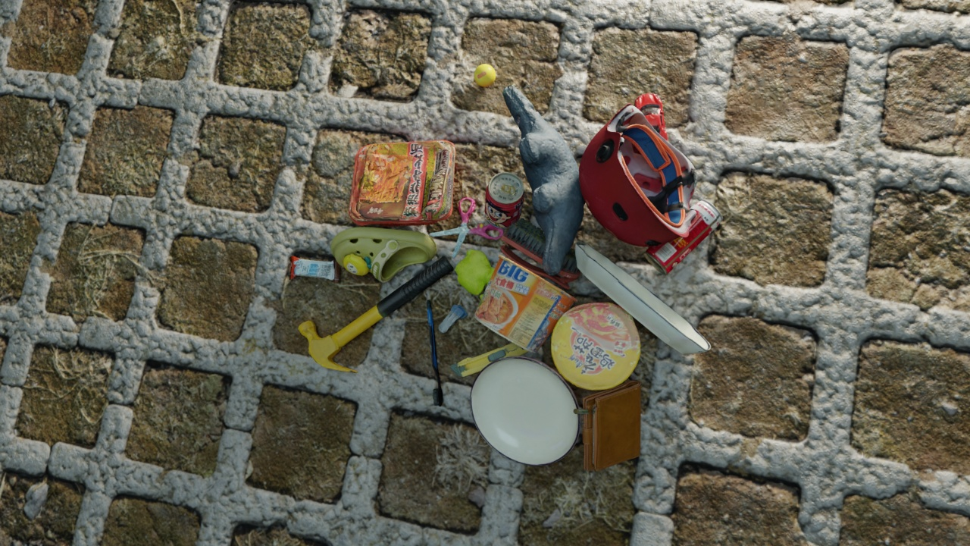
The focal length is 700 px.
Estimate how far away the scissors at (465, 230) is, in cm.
122.9
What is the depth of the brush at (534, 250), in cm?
119.7
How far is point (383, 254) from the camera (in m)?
1.181
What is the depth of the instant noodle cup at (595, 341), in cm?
112.7
